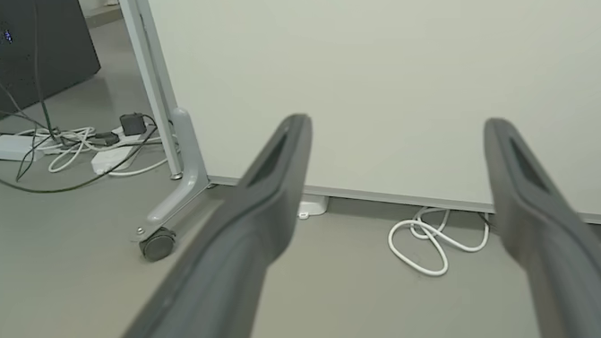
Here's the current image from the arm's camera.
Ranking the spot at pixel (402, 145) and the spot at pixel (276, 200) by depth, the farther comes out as the spot at pixel (402, 145).
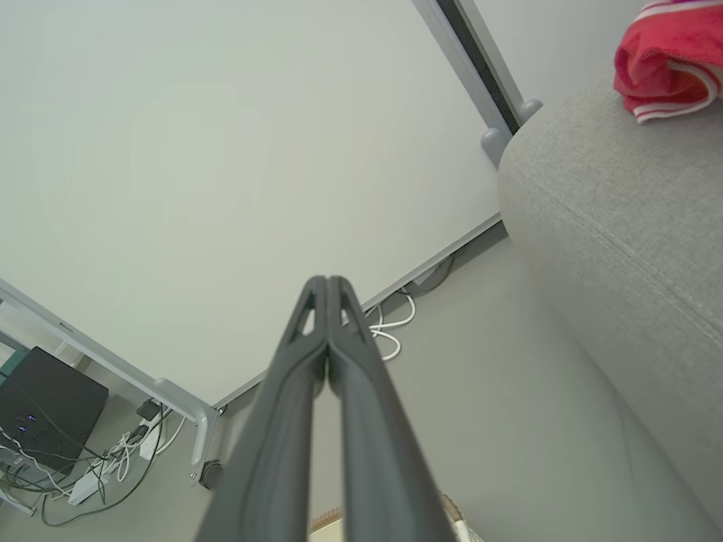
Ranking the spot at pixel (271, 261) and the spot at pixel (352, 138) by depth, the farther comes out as the spot at pixel (271, 261).
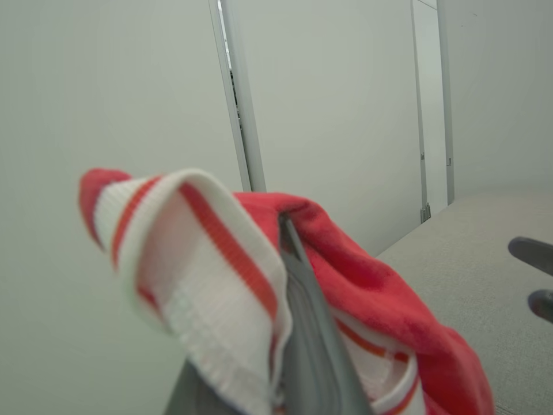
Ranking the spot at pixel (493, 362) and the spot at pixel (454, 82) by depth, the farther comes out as the spot at pixel (454, 82).
